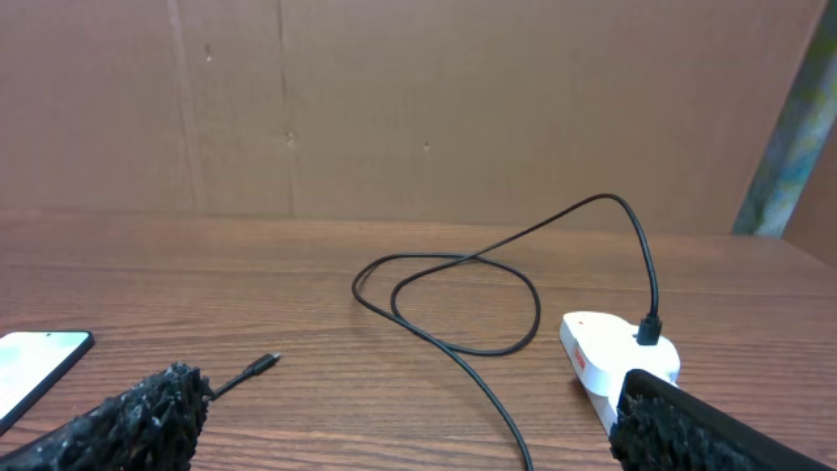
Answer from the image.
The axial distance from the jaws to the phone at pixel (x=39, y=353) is 7.9 in.
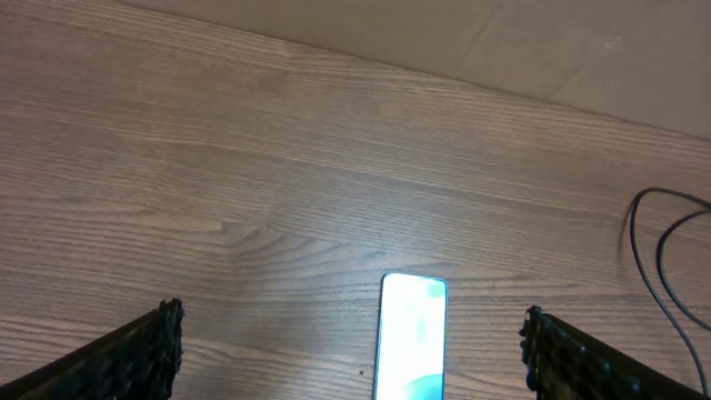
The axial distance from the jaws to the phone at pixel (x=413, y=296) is 9.6 in.
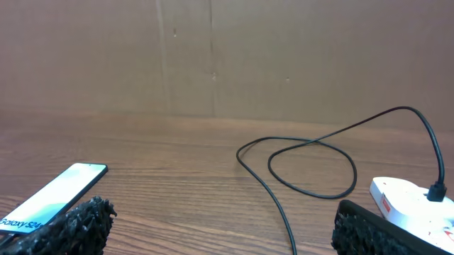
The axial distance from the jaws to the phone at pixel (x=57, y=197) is 8.2 in.
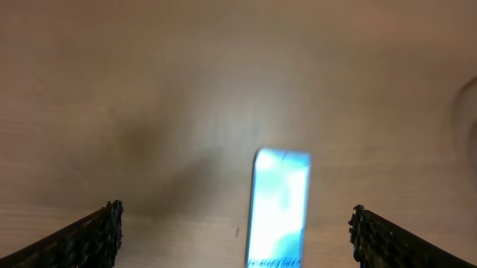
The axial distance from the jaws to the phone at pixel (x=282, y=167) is 7.9 in.
